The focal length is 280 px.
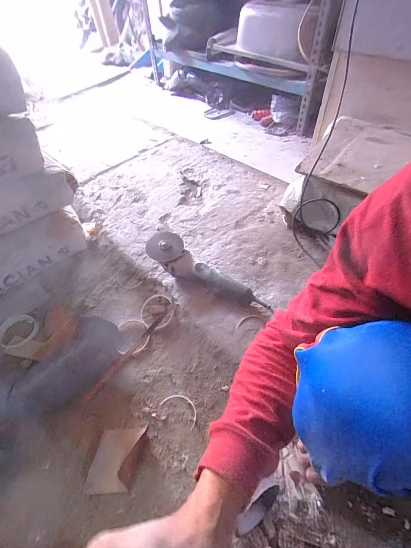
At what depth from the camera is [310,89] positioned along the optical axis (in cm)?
113.9

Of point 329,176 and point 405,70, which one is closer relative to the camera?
point 329,176

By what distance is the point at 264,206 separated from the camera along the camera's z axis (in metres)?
0.965

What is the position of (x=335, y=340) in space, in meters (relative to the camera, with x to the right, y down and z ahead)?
(0.099, 0.051, 0.215)

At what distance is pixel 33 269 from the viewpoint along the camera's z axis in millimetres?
718

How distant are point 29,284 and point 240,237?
61.7 centimetres

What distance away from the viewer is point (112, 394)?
0.610 metres

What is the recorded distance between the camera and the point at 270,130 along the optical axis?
133.8 cm

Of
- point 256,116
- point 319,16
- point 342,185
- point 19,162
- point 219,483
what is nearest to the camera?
point 219,483

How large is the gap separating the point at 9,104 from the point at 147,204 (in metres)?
0.496

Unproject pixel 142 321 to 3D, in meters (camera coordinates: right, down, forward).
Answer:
(-0.164, 0.123, 0.734)

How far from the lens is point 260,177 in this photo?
3.530ft

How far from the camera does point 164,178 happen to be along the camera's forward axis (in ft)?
3.671

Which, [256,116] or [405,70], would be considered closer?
[405,70]

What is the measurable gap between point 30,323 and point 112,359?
0.274m

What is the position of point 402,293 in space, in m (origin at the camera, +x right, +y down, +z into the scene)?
(0.135, 0.013, 0.193)

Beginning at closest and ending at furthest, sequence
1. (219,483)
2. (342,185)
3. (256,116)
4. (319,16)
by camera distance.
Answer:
(219,483), (342,185), (319,16), (256,116)

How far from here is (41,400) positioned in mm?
565

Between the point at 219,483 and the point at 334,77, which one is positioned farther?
the point at 334,77

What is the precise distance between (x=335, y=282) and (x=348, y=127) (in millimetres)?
820

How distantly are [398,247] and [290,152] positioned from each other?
1.141 meters

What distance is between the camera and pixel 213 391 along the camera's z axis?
2.015 ft

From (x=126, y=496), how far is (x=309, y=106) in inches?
56.79
